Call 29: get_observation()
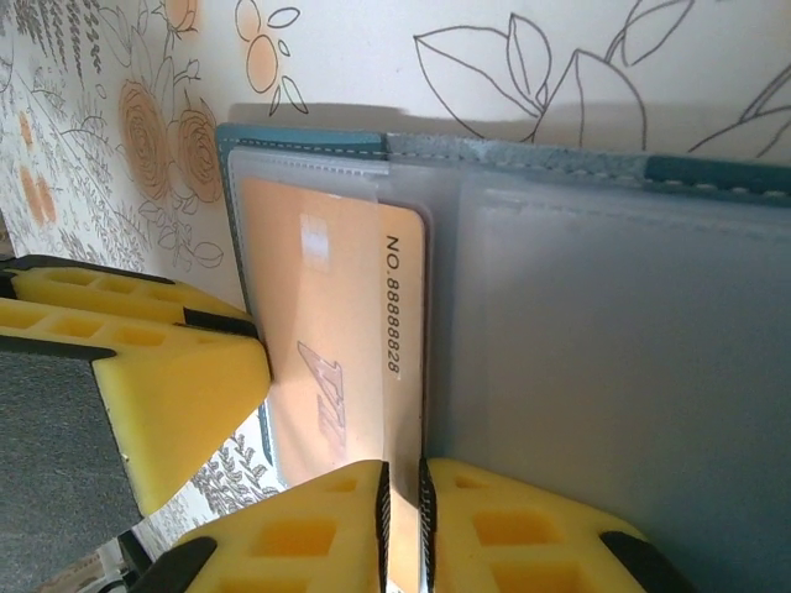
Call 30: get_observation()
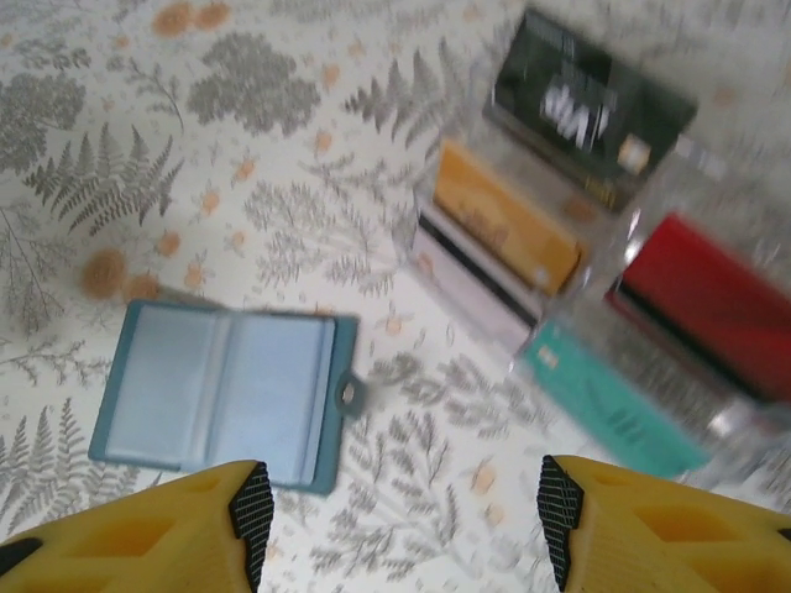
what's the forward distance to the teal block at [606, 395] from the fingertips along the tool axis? 10.9 centimeters
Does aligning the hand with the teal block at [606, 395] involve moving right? yes
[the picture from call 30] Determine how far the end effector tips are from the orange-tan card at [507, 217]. 16.3 centimeters
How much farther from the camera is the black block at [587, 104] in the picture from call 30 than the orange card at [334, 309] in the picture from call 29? 10.3 centimeters
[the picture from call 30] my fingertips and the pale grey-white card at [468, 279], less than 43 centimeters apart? yes
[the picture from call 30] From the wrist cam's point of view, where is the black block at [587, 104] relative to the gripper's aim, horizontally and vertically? right 7.9 centimeters, then up 6.0 centimeters
